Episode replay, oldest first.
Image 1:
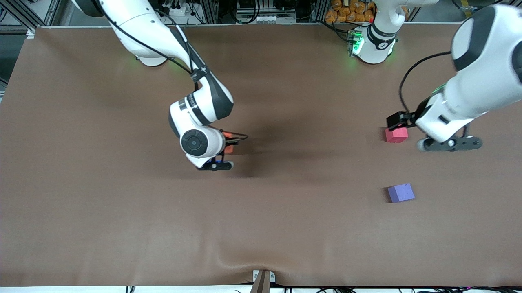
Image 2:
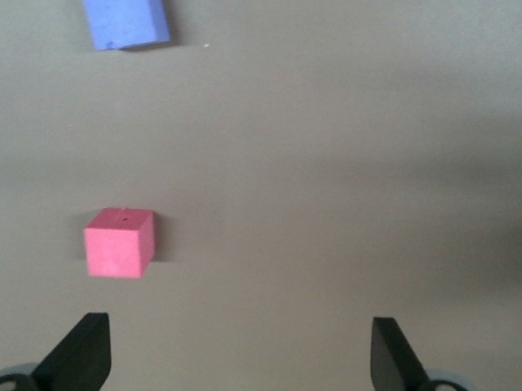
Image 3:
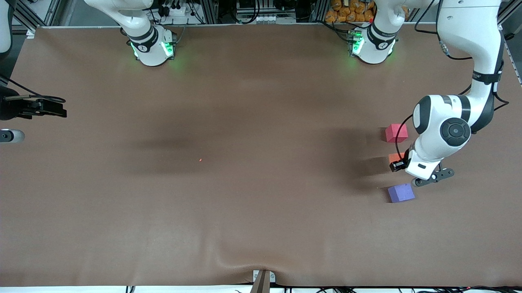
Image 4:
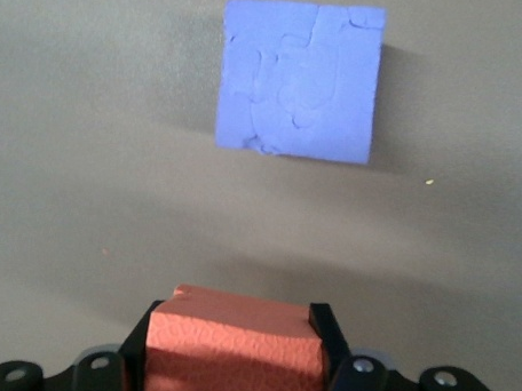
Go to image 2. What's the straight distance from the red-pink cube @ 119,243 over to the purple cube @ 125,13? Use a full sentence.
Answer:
The distance of the red-pink cube @ 119,243 from the purple cube @ 125,13 is about 24.1 cm.
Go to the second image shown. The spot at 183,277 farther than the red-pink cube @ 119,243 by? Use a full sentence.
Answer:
The camera's distance to the spot at 183,277 is greater than its distance to the red-pink cube @ 119,243 by 7.8 cm.
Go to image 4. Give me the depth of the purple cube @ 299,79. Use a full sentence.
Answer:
The depth of the purple cube @ 299,79 is 17.0 cm.
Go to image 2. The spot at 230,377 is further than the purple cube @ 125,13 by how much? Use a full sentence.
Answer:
The spot at 230,377 is farther from the camera than the purple cube @ 125,13 by 21.0 cm.
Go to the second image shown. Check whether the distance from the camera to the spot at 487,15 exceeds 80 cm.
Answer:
no
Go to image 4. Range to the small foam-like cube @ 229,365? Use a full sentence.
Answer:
The distance from the camera to the small foam-like cube @ 229,365 is 13.1 cm.
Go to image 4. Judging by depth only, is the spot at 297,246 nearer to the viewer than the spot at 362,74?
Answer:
no
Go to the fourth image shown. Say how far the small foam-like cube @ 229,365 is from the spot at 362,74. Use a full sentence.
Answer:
The direct distance between the small foam-like cube @ 229,365 and the spot at 362,74 works out to 11.2 cm.
